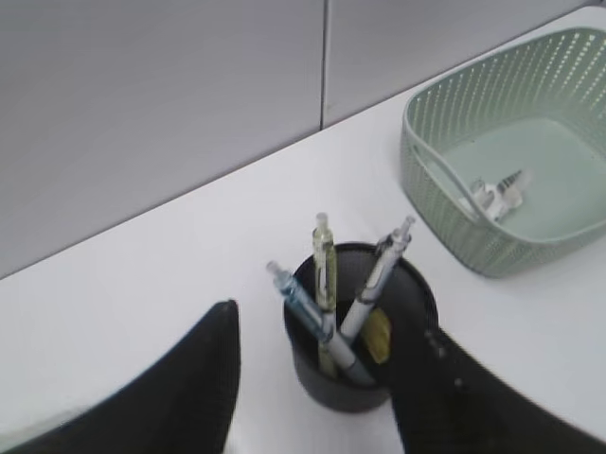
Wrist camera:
### Let me know the depth of the point at (28, 422). Measure in cm. Roughly is fine.
31 cm.

### Let me know the depth of the point at (298, 61). Measure in cm. Roughly is fine.
37 cm.

### Let me know the depth of the point at (368, 72). Measure in cm. Roughly is fine.
44 cm.

### Let me know the depth of the point at (352, 277). Measure in cm. Roughly is fine.
28 cm.

### Let me know the depth of the point at (157, 238). Measure in cm. Roughly is fine.
39 cm.

### Let me know the depth of the point at (228, 165). Measure in cm. Roughly is fine.
43 cm.

### So how far is the point at (157, 238) from the point at (228, 165)? Measure in cm. Roughly is fine.
9 cm.

